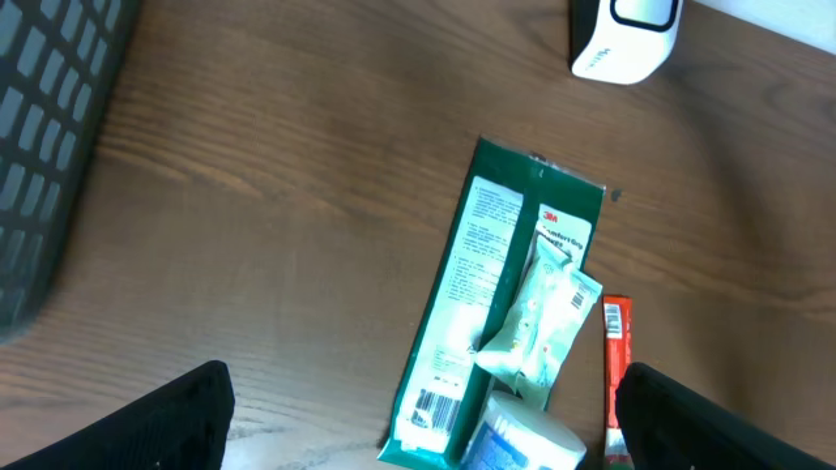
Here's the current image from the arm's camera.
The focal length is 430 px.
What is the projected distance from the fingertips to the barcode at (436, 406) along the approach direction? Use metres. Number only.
0.188
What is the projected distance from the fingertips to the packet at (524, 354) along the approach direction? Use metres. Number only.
0.203
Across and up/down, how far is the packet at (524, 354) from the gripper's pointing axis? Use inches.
right by 3.4 and down by 6.7
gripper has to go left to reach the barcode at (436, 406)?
No.
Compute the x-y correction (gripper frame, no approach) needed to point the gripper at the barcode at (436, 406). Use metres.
right by 0.014 and down by 0.216
